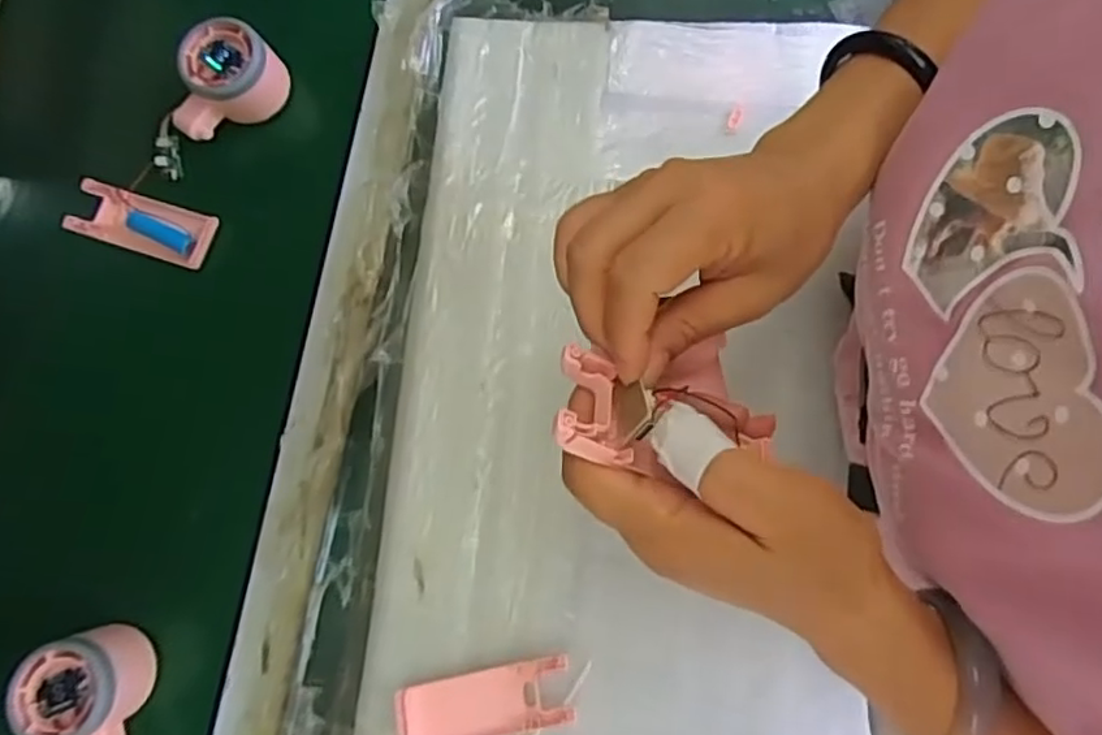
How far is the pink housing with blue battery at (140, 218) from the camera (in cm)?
53.9
